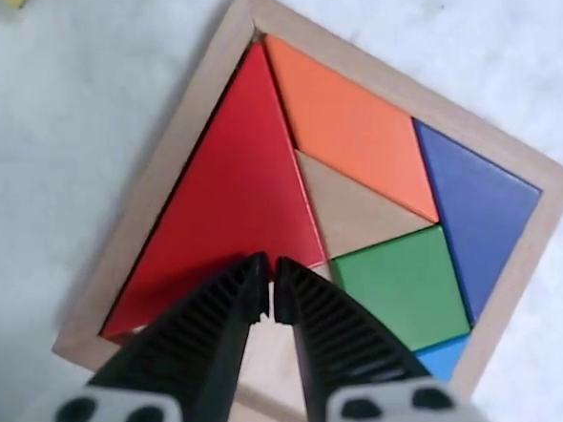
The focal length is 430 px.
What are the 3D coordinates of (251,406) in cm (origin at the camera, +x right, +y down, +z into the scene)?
(-0.9, 6.0, 13.5)

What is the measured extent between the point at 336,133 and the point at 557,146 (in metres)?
0.076

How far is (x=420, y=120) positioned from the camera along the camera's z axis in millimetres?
130

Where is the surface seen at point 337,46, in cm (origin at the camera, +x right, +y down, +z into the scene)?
(1.6, -4.8, 12.6)

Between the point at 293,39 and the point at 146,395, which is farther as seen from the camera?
the point at 293,39

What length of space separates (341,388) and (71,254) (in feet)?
0.303

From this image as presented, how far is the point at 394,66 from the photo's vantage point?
5.36 inches

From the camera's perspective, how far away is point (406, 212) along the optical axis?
13.1 cm

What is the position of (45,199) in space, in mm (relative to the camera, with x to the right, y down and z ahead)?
(-71, -4, 129)

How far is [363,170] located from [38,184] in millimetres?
97

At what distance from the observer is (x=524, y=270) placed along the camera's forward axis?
0.137m

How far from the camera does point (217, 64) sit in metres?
0.124

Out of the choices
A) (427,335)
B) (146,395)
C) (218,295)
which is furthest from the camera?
(427,335)

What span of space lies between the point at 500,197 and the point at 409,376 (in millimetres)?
76

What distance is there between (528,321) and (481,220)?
0.041 m

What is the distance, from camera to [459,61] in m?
0.138

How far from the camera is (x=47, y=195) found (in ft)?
0.424

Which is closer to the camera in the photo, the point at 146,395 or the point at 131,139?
the point at 146,395

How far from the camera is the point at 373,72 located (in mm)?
128

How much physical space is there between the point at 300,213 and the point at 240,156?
0.024m

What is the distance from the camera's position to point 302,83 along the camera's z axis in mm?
126

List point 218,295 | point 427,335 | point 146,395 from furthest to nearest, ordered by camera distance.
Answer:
point 427,335
point 218,295
point 146,395
